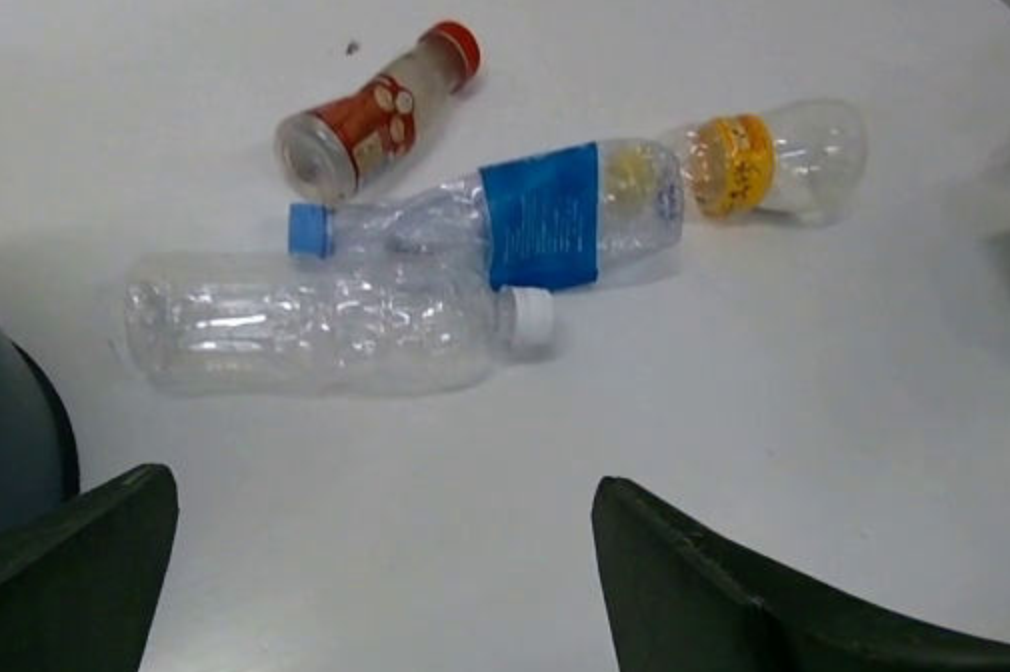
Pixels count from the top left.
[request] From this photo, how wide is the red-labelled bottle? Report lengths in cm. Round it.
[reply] 5 centimetres
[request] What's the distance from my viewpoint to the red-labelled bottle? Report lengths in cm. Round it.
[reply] 42 centimetres
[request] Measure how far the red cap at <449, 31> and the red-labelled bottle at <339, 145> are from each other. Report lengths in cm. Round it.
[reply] 13 centimetres
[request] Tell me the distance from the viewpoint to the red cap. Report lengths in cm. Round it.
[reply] 49 centimetres
